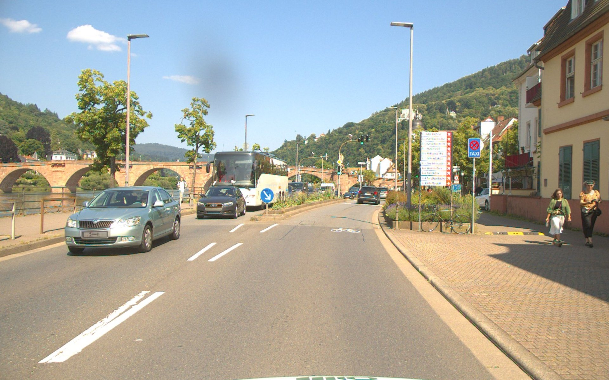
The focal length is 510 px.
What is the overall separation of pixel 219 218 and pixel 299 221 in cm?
400

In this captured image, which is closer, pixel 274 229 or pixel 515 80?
pixel 274 229

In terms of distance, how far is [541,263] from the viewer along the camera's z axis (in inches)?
407

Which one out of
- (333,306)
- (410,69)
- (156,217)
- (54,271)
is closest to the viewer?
(333,306)

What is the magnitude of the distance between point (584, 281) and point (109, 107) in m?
21.1

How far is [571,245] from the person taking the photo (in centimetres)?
1370

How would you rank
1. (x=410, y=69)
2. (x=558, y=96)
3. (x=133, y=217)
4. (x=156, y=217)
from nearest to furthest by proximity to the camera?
(x=133, y=217) < (x=156, y=217) < (x=410, y=69) < (x=558, y=96)

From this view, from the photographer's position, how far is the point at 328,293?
725 centimetres

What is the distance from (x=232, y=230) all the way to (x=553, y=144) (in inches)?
560

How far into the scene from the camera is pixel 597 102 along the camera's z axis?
17.9m

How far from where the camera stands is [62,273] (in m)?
8.91

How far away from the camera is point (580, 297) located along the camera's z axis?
7.11 metres

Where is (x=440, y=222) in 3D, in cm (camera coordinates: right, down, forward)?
(460, 119, 1805)

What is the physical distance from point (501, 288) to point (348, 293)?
7.47 ft

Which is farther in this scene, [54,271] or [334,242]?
[334,242]

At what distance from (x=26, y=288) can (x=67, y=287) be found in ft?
1.81

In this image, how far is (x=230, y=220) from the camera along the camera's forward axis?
21.1 metres

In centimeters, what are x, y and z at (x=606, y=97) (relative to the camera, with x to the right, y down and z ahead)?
(1000, -287, 1723)

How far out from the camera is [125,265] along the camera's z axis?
9730 millimetres

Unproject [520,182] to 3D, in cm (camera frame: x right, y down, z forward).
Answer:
(1390, -29, 3381)

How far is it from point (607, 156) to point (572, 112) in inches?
131

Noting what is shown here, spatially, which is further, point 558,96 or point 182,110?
point 182,110

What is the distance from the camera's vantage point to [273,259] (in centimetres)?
1051
